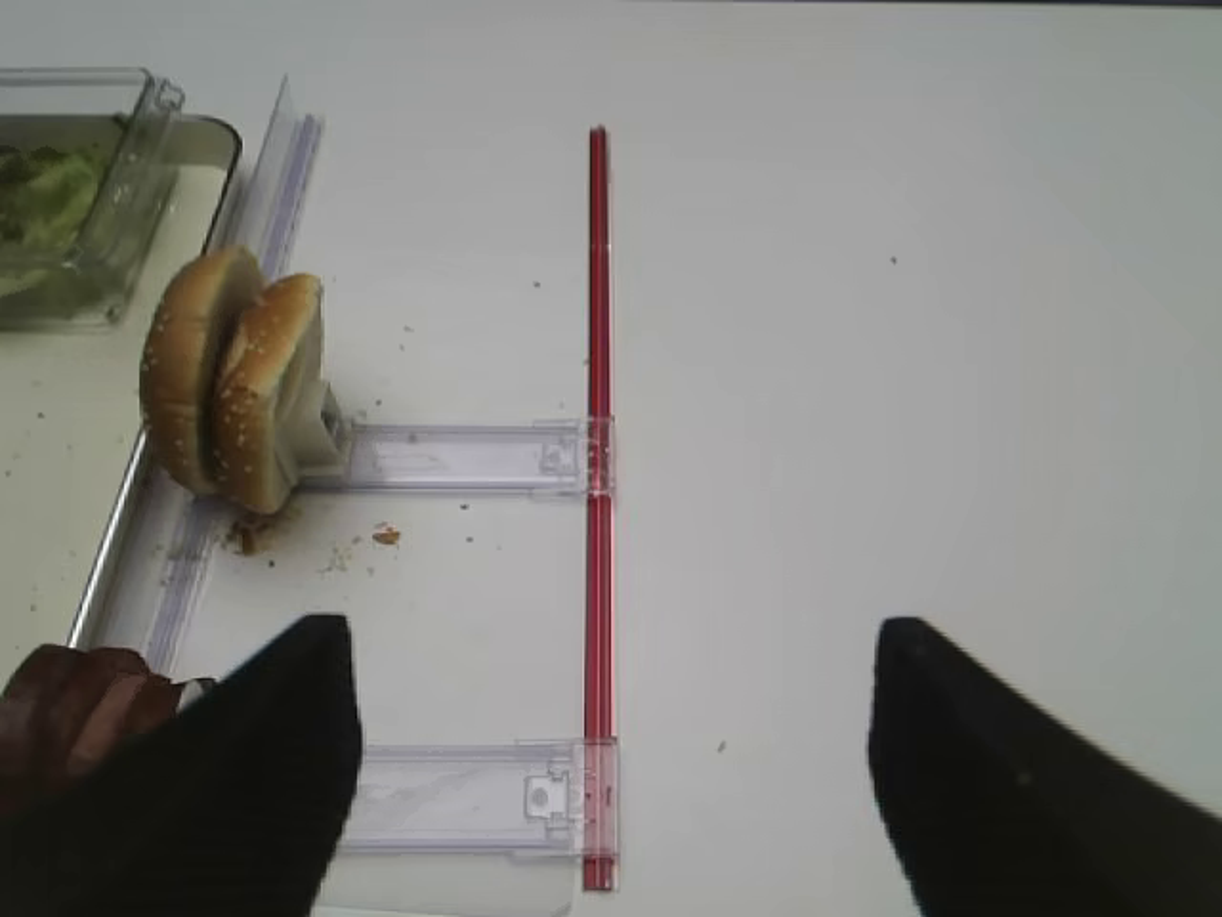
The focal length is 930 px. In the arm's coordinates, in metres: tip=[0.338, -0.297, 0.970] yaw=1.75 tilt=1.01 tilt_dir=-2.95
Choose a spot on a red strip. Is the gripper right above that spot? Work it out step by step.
Red strip: pixel (600, 726)
Spot straight below the gripper: below the picture
Error right in the picture ≈ -0.008 m
Error up in the picture ≈ 0.069 m
Picture right, in the arm's axes = (cos(yaw), sin(yaw)) = (cos(1.75), sin(1.75)) = (-0.178, 0.984)
Picture up, in the arm's axes = (-sin(yaw), cos(yaw)) = (-0.984, -0.178)
Move = error right × picture right + error up × picture up = -0.008 × (-0.178, 0.984) + 0.069 × (-0.984, -0.178) = (-0.066, -0.020) m
New position = tip + move = (0.338, -0.297) + (-0.066, -0.020) = (0.272, -0.317) m
Distance to move = √((-0.066)² + (-0.020)²) = 0.069 m
Lined up (within 0.02 m)? 0.069 ≥ 0.02, so no
